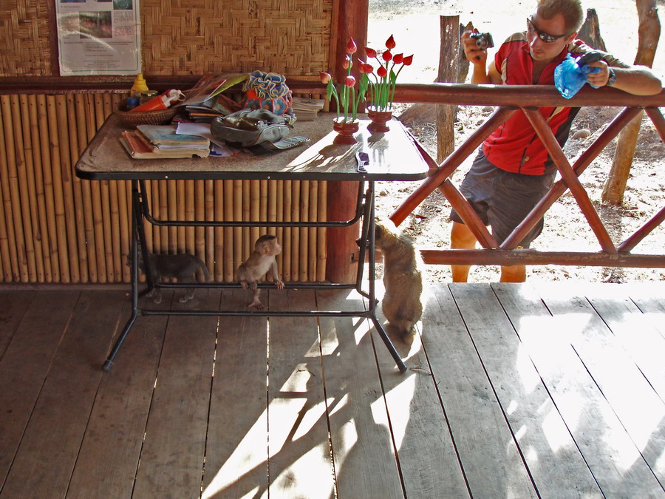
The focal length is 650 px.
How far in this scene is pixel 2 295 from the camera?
3.54 meters

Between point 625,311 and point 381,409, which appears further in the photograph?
point 625,311

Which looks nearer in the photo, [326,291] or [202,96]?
[202,96]

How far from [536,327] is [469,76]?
20.8 feet

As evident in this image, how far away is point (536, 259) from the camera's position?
147 inches

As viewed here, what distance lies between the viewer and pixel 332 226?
3.33m

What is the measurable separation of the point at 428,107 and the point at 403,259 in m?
5.14

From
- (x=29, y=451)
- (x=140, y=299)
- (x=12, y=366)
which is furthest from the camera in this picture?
(x=140, y=299)

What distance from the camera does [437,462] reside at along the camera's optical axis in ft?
8.29

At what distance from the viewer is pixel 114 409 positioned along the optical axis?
2721 millimetres

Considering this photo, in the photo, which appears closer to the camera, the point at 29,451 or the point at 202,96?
the point at 29,451

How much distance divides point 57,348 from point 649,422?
8.89 ft

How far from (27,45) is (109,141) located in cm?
87

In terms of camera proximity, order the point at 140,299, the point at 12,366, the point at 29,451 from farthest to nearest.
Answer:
1. the point at 140,299
2. the point at 12,366
3. the point at 29,451

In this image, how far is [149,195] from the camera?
11.6ft

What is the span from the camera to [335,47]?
10.9 feet

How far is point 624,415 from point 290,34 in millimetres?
2379

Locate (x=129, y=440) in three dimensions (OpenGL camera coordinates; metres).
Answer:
(-0.80, -0.75, -2.56)

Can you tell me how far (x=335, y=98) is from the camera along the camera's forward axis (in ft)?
10.6

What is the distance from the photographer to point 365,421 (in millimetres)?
2725

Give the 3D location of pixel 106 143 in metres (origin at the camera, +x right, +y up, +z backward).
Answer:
(-0.95, 0.45, -2.74)

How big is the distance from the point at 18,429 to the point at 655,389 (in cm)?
278

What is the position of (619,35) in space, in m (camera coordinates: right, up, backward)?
(4.51, 3.36, -10.21)
